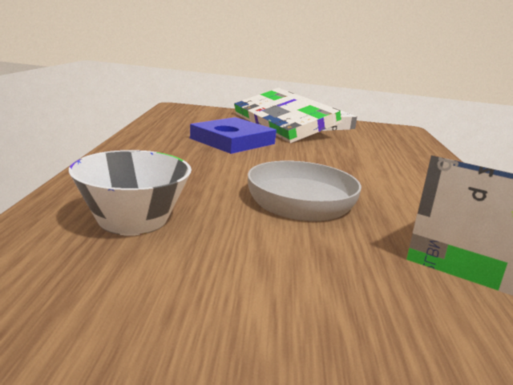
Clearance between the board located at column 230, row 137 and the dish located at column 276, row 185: 8.7 centimeters
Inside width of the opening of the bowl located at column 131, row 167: 7.6 centimeters
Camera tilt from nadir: 68°
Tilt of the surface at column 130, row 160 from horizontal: 68°
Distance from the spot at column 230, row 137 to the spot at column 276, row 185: 11.2 centimeters
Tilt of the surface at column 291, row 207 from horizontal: 77°
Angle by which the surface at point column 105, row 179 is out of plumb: 23°
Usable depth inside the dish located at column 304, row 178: 1.5 centimeters
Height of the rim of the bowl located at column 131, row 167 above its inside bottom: 3.2 centimeters
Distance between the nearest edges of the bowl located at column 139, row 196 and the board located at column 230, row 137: 15.0 centimeters
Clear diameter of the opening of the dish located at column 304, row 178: 9.1 centimeters
